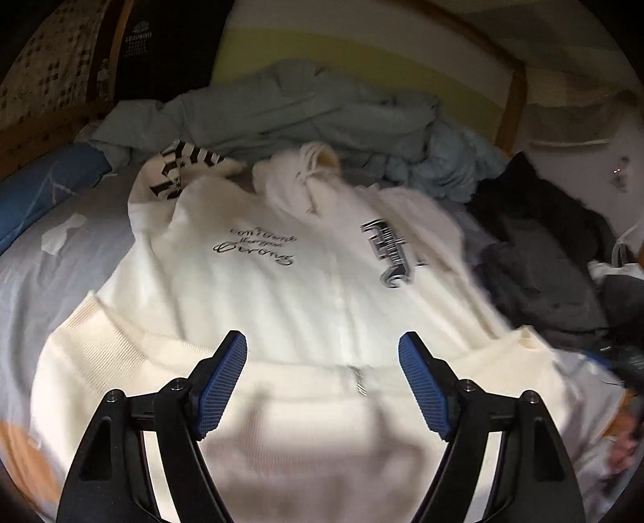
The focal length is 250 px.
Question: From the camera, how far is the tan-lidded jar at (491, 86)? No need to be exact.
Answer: This photo doesn't show any tan-lidded jar.

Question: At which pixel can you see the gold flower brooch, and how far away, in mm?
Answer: I can't see the gold flower brooch here.

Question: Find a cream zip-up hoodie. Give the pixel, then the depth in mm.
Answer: (281, 290), 296 millimeters

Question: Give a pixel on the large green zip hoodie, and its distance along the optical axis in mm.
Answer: I can't spot any large green zip hoodie.

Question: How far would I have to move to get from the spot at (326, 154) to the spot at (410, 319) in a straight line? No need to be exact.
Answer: 326 millimeters

